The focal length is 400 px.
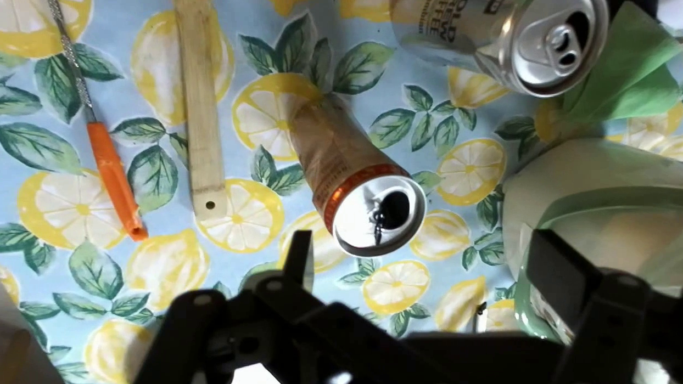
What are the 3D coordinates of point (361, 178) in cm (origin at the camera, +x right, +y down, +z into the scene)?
(1.0, -0.7, 20.4)

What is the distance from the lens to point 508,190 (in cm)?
41.5

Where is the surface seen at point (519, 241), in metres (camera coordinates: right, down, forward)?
(0.175, 0.049, 0.394)

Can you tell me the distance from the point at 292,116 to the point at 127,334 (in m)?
0.26

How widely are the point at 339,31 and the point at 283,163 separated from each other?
116mm

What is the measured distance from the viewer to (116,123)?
0.988 feet

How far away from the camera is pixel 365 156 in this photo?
0.22 m

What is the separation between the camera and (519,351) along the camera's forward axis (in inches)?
3.53

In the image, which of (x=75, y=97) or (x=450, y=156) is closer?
(x=75, y=97)

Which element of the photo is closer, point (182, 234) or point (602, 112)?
point (182, 234)

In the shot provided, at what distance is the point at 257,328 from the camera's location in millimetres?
113

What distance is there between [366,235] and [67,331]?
31.8 cm

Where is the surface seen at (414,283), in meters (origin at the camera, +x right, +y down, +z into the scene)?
(0.083, 0.105, 0.456)

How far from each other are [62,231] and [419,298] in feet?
1.17

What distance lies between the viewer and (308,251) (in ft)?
0.46

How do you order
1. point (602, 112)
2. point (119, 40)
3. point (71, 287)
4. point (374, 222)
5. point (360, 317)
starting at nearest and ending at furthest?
point (360, 317) < point (374, 222) < point (119, 40) < point (71, 287) < point (602, 112)

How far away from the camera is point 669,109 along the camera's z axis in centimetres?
40.5

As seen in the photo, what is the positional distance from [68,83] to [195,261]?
0.17 metres

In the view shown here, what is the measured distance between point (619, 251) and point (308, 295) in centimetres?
26.7

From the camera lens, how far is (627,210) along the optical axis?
0.28 m

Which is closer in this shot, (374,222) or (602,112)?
(374,222)

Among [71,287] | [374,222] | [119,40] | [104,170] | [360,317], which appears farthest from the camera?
[71,287]

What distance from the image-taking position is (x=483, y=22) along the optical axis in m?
0.21
